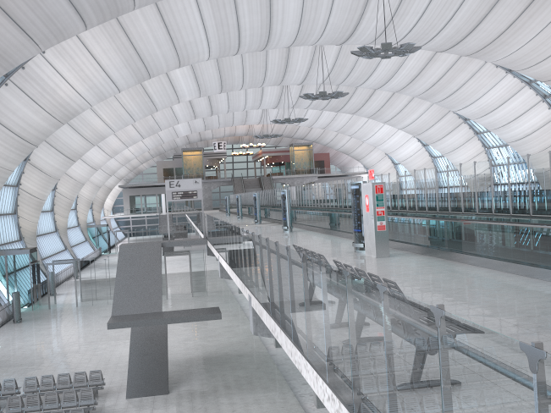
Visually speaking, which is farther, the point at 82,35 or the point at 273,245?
the point at 82,35

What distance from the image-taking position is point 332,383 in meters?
6.18

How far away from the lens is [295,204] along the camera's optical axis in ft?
155

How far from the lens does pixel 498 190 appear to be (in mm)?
17273

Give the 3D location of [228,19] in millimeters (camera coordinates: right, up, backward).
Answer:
(-2730, 11072, -44435)

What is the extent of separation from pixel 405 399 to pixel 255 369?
25589mm

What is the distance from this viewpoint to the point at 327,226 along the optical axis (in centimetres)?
3014

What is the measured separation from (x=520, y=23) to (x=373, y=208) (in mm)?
34155

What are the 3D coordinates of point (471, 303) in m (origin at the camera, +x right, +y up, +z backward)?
(2.68, -1.33, -10.15)

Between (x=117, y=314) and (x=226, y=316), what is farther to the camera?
(x=226, y=316)

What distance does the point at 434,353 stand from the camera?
3561mm

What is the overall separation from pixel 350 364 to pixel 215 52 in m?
44.6

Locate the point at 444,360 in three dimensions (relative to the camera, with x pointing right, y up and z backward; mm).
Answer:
(780, -712, -3425)

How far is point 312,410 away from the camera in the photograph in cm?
2333

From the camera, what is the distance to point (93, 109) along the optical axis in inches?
2420

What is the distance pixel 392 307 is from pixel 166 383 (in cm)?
2381

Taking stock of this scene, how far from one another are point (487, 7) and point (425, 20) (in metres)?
3.99

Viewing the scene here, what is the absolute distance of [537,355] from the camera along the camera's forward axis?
2497 mm

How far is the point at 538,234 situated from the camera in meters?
12.2

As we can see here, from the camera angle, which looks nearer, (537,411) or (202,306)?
(537,411)

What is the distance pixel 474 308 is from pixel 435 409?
6401 mm

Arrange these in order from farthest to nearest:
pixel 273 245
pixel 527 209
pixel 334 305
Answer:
1. pixel 527 209
2. pixel 273 245
3. pixel 334 305

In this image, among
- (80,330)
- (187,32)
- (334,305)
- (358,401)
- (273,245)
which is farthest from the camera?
(187,32)
